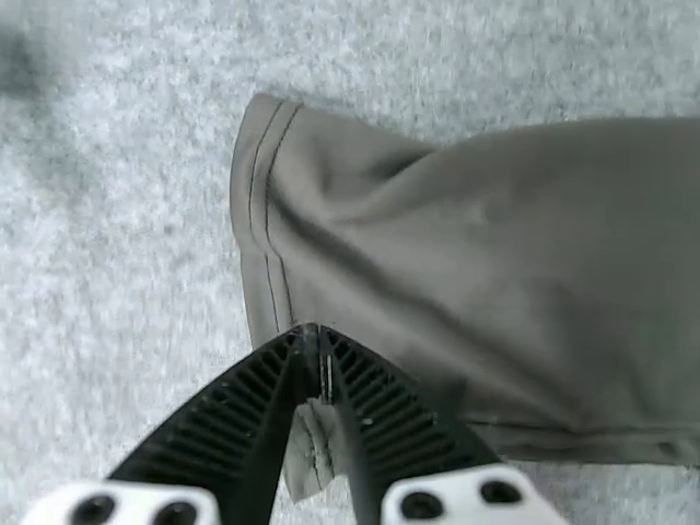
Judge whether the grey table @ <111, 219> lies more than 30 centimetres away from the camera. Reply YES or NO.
NO
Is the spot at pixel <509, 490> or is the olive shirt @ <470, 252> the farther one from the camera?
the olive shirt @ <470, 252>
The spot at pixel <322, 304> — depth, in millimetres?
around 197 millimetres
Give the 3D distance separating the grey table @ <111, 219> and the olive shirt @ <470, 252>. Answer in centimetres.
around 14.7 centimetres
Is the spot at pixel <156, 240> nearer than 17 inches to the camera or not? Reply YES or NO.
YES
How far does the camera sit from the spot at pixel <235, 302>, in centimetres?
around 21.9 centimetres
